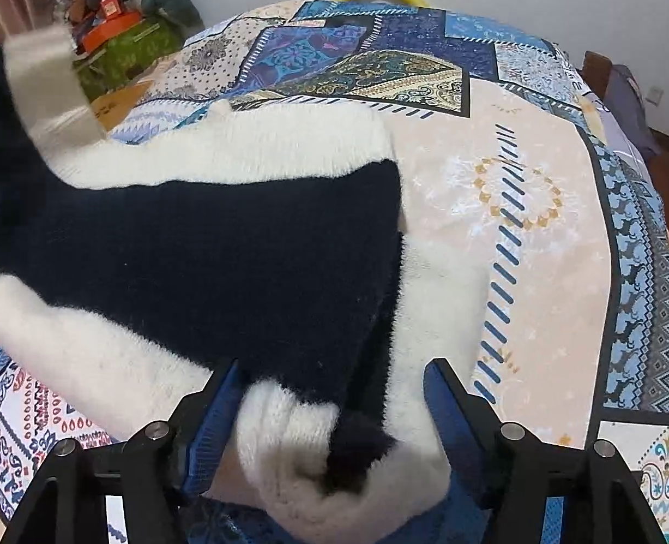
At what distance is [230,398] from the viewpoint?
0.093 meters

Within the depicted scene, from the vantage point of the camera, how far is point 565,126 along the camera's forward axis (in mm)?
197

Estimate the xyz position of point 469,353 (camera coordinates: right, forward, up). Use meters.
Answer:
(0.053, 0.122, -0.031)

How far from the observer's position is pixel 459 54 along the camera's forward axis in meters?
0.403

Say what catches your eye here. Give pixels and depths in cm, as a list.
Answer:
- patchwork bedspread (534,194): 15.9 cm

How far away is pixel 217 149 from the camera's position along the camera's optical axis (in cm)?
16.9

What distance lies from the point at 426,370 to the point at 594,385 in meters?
0.099

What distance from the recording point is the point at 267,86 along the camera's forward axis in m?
0.417

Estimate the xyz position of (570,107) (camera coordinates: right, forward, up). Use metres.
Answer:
(0.310, 0.324, 0.219)

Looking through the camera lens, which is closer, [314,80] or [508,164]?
[508,164]

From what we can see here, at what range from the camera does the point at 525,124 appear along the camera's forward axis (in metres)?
0.202

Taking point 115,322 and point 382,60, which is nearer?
point 115,322

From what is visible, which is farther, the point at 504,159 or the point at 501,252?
the point at 504,159

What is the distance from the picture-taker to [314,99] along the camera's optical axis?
24.0 cm

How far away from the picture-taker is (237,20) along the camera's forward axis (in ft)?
1.804

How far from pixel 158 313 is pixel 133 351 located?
0.019m

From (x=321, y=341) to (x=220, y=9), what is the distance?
173.2cm

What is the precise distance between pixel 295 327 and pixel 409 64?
0.939 feet
